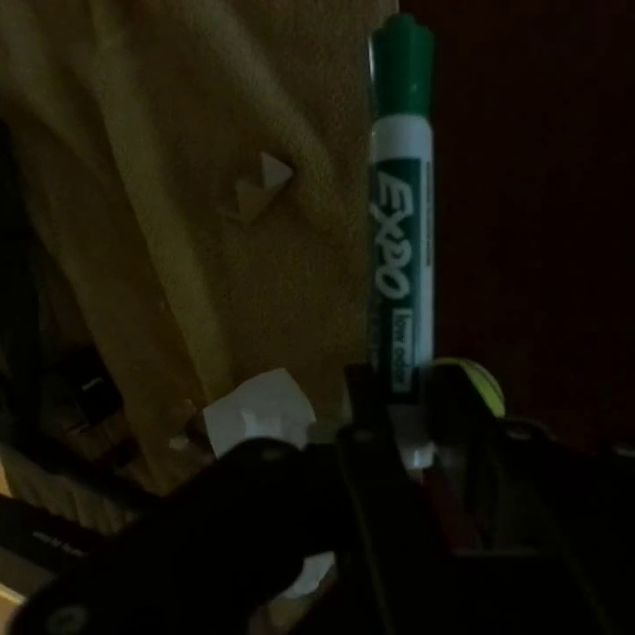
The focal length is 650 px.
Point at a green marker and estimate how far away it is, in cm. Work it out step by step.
Location: (399, 332)
Edges: (370, 240), (432, 240)
Span in the image = 432 − 370 = 62 px
Actual span ≈ 1.6 cm
Distance from the camera = focal length × actual span / span in the image = 650 × 1.6 / 62 = 16.8 cm
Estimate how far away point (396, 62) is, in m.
0.166
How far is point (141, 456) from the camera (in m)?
0.646
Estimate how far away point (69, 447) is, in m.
0.692
